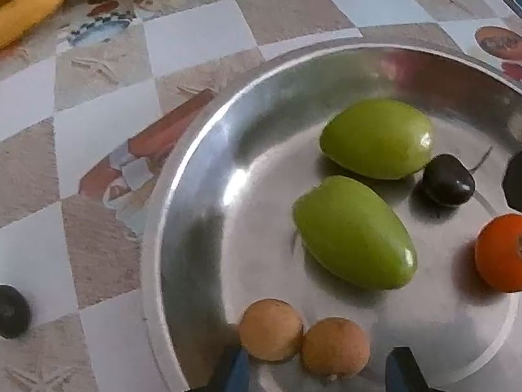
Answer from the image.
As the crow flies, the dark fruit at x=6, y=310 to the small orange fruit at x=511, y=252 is 22.8 cm.
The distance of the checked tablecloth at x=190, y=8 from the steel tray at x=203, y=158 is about 14.9 cm.
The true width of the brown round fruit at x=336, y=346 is 2.6 cm.
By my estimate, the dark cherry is 17.8 cm from the camera.
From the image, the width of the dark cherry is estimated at 2.6 cm.
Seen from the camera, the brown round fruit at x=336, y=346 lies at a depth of 14.3 cm.
